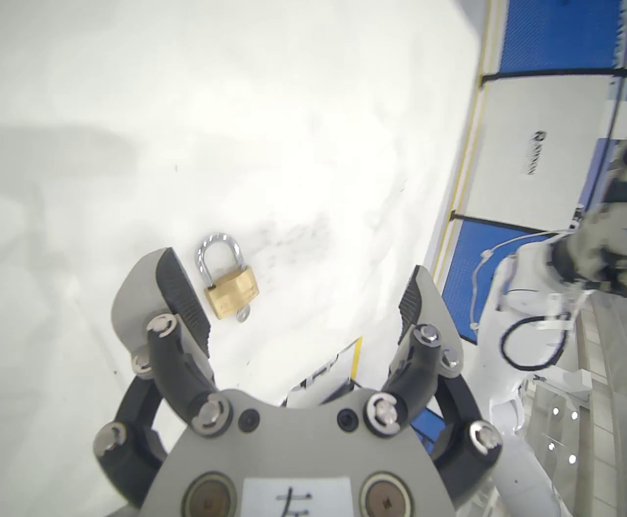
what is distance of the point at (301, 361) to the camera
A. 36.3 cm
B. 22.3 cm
A
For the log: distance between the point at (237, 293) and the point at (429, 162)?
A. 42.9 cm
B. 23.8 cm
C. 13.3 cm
A
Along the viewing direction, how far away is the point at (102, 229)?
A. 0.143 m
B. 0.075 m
A
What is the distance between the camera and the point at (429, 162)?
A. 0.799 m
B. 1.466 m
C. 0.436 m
C
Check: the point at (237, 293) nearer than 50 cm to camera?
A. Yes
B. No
A
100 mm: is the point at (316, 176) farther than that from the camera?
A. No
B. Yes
B
